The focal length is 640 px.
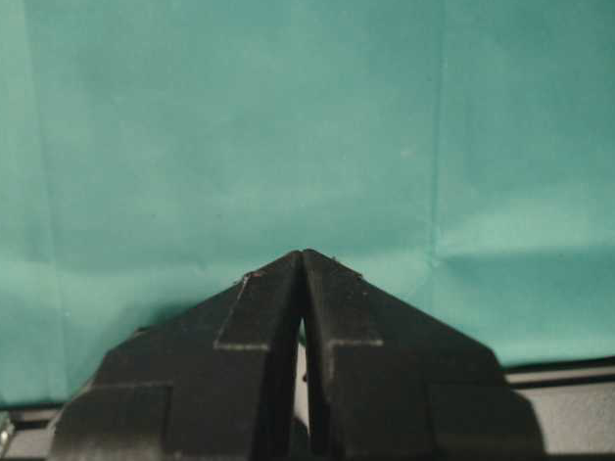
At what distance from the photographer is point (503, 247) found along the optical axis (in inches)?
14.91

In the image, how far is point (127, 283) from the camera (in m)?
0.355

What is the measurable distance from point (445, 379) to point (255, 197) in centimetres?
27.8

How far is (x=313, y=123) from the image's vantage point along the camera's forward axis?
344 mm

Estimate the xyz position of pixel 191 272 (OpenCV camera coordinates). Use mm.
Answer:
(-65, 24, 358)

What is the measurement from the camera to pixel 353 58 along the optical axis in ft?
1.106

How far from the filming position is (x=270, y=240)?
359 millimetres

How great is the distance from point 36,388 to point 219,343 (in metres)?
0.323

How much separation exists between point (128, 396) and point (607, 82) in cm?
35.7

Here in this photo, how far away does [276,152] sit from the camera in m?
0.346

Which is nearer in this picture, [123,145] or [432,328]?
[432,328]

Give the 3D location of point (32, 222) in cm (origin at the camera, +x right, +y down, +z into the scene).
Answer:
(-14.7, -0.4, 33.9)

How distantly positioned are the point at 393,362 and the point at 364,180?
278 millimetres

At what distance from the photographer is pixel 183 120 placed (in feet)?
1.099

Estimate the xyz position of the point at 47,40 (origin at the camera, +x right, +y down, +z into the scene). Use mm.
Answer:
(-129, -94, 316)

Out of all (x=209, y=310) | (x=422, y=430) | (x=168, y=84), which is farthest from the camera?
(x=168, y=84)

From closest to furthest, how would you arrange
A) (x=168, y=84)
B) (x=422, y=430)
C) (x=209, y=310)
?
(x=422, y=430)
(x=209, y=310)
(x=168, y=84)

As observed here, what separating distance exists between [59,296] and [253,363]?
301mm

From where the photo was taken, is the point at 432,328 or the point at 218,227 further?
the point at 218,227

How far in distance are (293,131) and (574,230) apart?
7.07 inches

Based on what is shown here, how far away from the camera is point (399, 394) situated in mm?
77

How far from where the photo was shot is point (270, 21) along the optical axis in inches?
12.87

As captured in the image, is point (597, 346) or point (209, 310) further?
point (597, 346)
